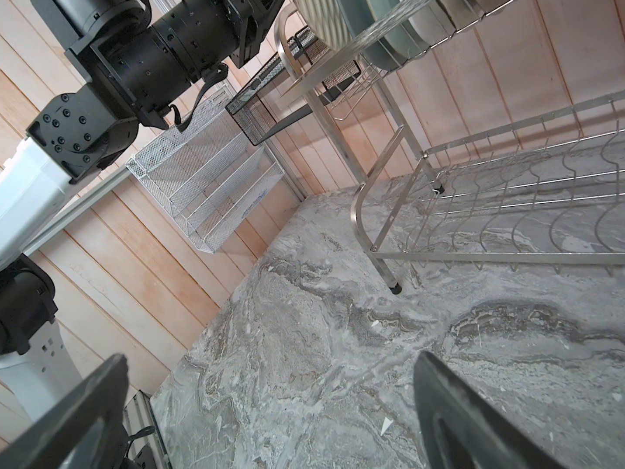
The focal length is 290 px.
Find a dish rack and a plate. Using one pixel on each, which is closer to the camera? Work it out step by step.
Dish rack: at (200, 169), depth ≈ 80.8 cm
Plate: at (433, 27), depth ≈ 26.3 cm
Depths: 26.3 < 80.8
Closer: plate
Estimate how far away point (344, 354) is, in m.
0.441
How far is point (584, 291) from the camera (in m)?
0.305
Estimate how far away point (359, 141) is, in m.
0.785
